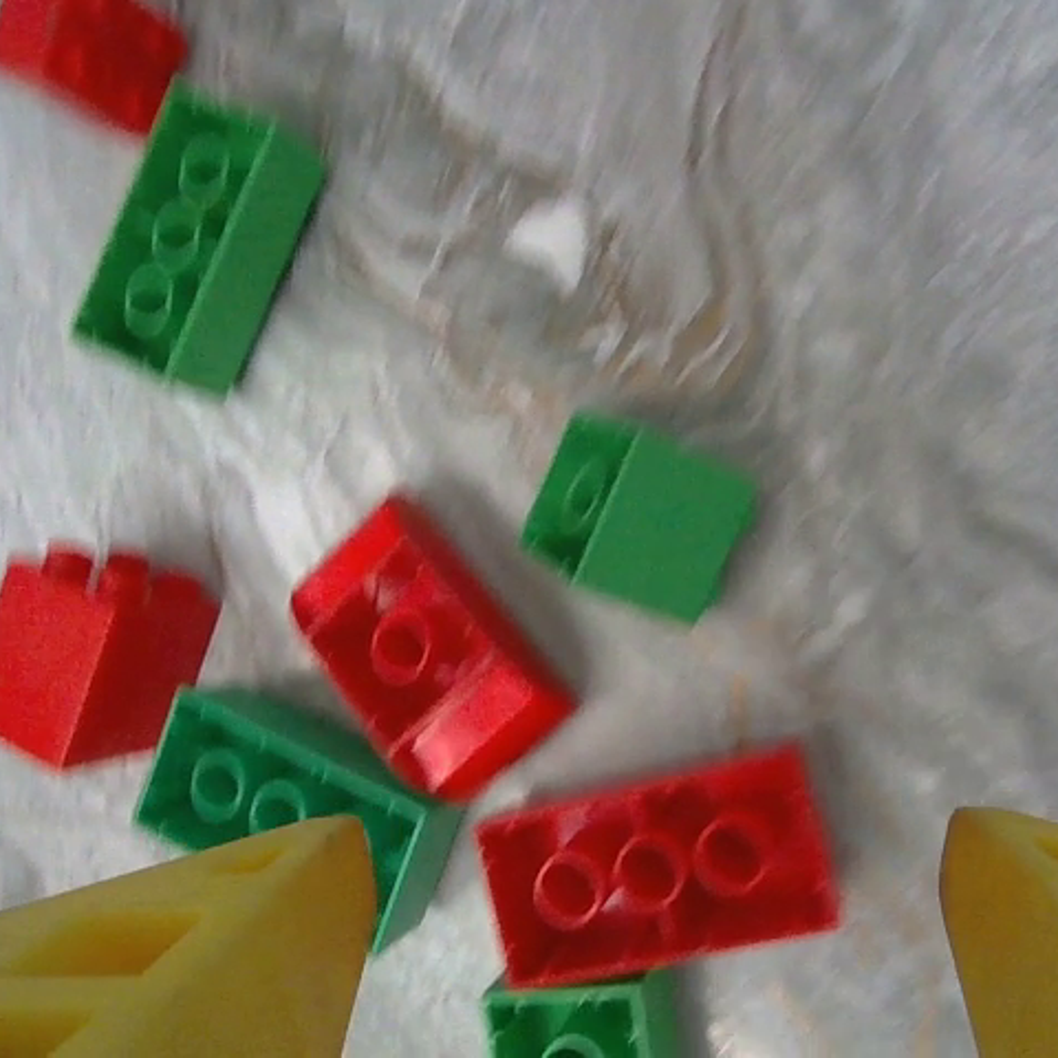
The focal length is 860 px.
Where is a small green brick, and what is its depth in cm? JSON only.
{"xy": [640, 514], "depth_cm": 15.7}
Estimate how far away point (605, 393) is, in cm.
19.0
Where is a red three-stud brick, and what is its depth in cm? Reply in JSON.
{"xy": [657, 867], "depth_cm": 16.0}
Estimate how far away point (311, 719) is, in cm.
19.6
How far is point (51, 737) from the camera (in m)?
0.181
